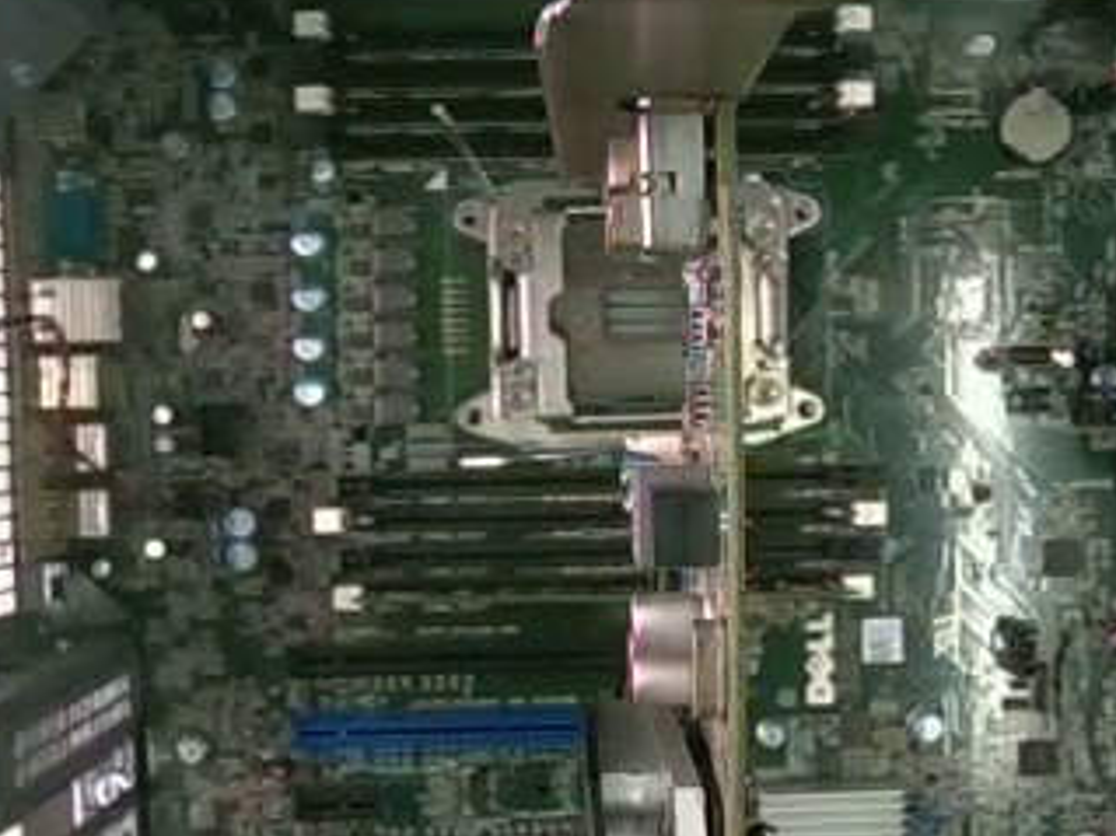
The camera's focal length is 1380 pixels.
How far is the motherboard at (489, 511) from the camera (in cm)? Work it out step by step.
True size ~ 29.9 cm
Edge pixels: (48, 509), (1115, 514)
Size in the image = sqrt((1115 - 48)**2 + (514 - 509)**2) = 1067 px
Depth = focal length * true size / size in the image = 1380 * 29.9 / 1067 = 38.7 cm
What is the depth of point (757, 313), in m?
0.387
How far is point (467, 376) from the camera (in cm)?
38.8
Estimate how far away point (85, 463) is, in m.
0.371
